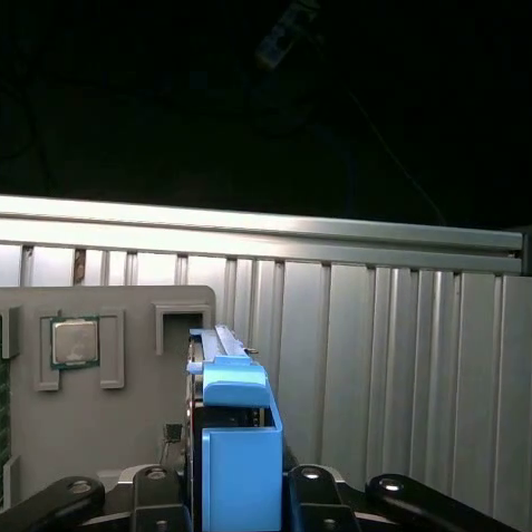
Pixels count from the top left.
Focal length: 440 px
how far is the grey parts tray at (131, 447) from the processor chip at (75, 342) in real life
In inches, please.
about 3.6 inches
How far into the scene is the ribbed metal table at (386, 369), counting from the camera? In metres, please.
about 0.368 metres
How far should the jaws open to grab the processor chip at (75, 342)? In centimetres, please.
about 3.2 centimetres
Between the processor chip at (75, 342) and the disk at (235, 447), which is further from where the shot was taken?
the processor chip
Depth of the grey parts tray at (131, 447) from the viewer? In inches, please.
about 13.2 inches
